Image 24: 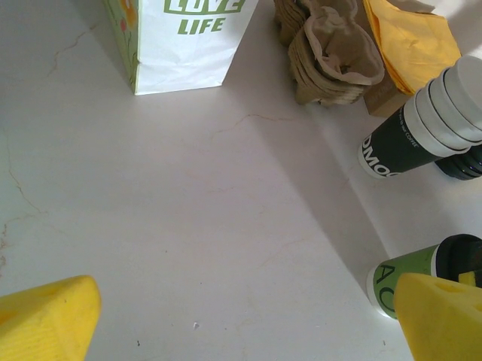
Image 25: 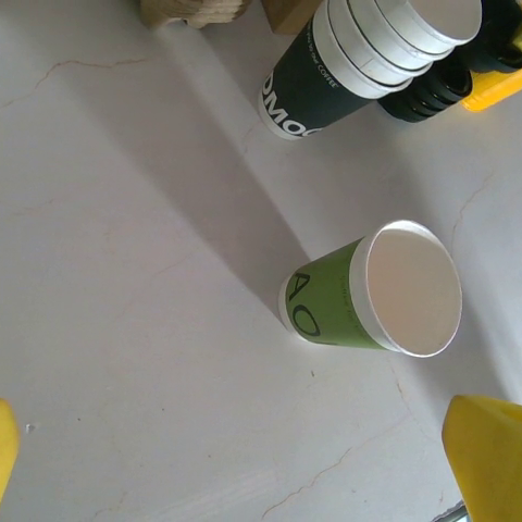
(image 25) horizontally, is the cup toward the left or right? right
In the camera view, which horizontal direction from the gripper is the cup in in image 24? right
